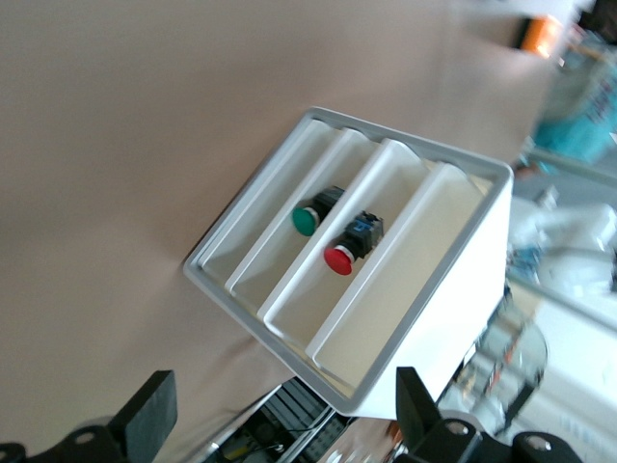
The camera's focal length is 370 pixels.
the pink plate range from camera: Pink plate not visible
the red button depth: 42.4 cm
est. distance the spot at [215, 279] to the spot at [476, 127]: 83.9 cm
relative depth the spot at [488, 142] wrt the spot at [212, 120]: 66.7 cm
